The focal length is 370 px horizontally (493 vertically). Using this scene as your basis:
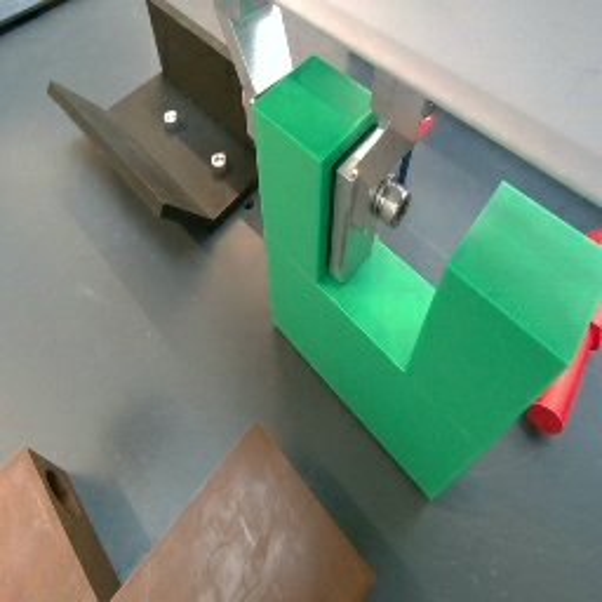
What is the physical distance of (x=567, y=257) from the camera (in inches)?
3.60

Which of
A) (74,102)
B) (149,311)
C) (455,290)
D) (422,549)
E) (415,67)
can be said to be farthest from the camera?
(74,102)

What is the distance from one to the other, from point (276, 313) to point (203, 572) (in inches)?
3.70

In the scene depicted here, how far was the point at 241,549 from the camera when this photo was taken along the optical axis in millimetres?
128

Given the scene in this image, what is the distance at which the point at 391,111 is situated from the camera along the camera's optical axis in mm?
103

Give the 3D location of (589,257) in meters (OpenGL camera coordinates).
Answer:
(0.074, 0.008, -0.091)

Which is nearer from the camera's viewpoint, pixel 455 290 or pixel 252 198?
pixel 455 290

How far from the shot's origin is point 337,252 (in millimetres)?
135

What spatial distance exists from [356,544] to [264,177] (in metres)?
0.120

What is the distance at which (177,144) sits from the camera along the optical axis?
9.84 inches

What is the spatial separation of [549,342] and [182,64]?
0.846ft

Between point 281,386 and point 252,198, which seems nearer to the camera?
point 281,386

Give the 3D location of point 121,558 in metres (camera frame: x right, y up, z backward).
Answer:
(-0.073, -0.082, -0.154)

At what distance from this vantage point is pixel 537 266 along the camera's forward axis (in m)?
0.091

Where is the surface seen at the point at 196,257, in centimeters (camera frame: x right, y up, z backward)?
(-5.8, 1.9, -21.8)

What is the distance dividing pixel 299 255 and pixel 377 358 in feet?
0.139

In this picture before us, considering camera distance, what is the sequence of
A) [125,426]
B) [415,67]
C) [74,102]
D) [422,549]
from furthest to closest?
[74,102] → [125,426] → [422,549] → [415,67]

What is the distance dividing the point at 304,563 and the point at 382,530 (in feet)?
0.156

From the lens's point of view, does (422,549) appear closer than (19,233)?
Yes

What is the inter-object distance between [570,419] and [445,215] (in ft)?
0.352

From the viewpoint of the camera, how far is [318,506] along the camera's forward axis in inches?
5.23

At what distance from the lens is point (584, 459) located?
0.169 metres

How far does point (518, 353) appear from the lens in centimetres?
8.9
